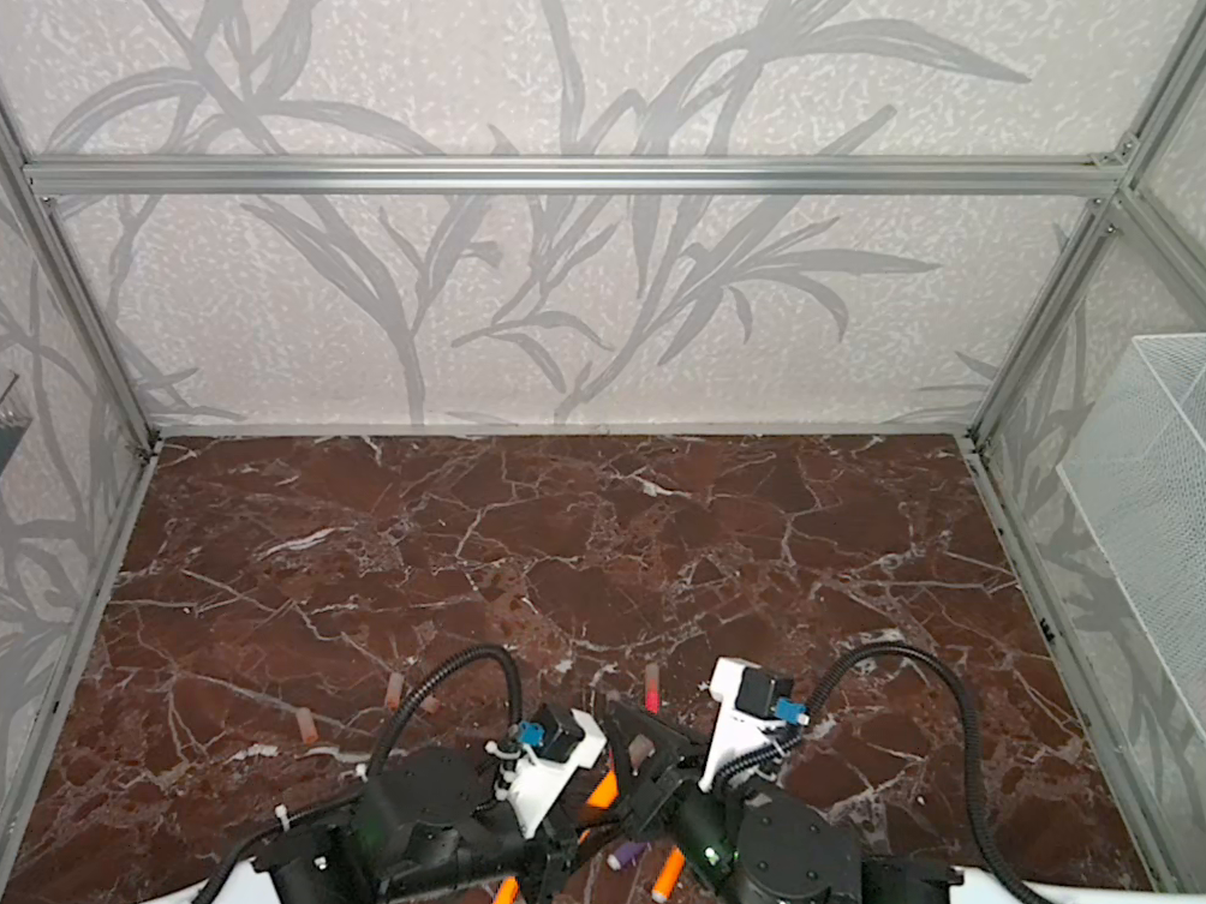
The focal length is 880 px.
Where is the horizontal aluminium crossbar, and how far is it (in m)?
(36, 173), 0.954 m
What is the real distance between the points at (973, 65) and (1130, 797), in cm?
78.7
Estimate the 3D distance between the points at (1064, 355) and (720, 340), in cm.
42.7
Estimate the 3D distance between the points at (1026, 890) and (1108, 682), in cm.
64.3
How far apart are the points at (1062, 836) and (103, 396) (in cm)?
122.2
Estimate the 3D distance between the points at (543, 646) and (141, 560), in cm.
52.1
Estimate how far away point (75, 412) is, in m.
1.127
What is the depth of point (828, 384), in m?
1.235
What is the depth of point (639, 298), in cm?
112.7
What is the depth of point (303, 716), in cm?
95.7
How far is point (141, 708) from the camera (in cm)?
96.7
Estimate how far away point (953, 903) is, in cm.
53.6
